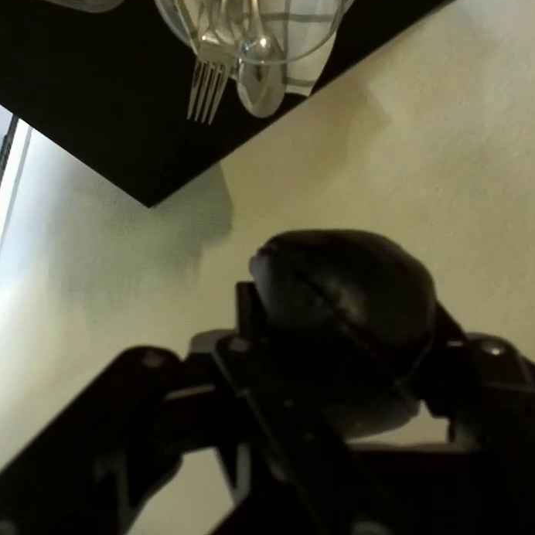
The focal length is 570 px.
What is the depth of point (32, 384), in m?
0.673
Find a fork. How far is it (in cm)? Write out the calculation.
Pixel: (216, 62)
Edges: (205, 123), (218, 40)
Apparent size = √((218 - 205)² + (123 - 40)²) = 84 px
Physical size ≈ 5.5 cm
Depth = focal length × physical size / apparent size = 570 × 5.5 / 84 = 37.3 cm
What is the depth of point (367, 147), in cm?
46.8
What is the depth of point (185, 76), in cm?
51.9
